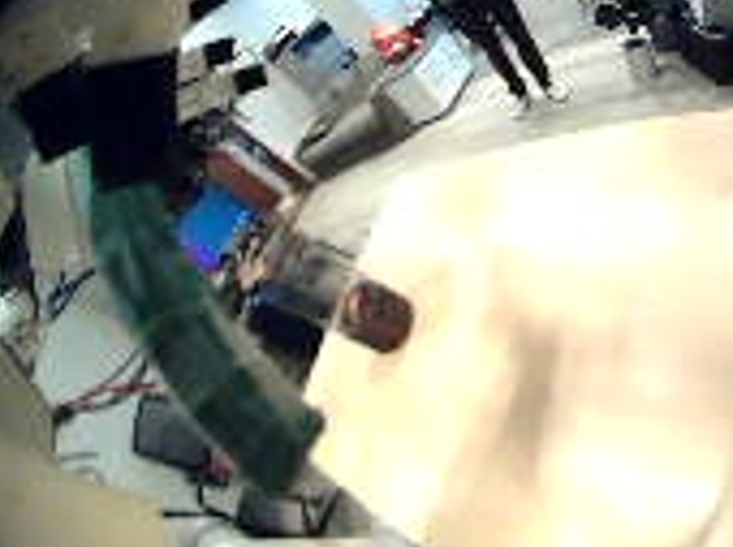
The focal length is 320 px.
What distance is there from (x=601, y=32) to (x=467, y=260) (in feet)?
8.921

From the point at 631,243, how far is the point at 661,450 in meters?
0.272

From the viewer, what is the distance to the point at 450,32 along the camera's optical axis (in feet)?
9.148

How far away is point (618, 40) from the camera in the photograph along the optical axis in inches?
60.52

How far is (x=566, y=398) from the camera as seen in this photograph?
0.316 metres

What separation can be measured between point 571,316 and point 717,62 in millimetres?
1700

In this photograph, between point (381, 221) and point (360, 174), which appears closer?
point (381, 221)

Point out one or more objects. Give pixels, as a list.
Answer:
- stem (183, 316)

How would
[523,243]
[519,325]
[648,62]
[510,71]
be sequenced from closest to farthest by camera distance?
[519,325]
[523,243]
[648,62]
[510,71]

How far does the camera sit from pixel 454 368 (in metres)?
0.481

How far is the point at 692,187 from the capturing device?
0.278 m

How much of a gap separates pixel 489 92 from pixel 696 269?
2.720 m

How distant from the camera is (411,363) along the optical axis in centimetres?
56.4

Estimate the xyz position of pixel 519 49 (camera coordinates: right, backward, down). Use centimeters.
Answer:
(77.4, -155.7, -137.1)

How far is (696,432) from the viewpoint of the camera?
7.04 inches

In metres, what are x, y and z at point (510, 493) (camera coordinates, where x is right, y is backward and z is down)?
(0.153, -0.320, 0.274)

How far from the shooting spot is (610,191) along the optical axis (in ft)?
1.274

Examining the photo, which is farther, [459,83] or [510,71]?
[459,83]
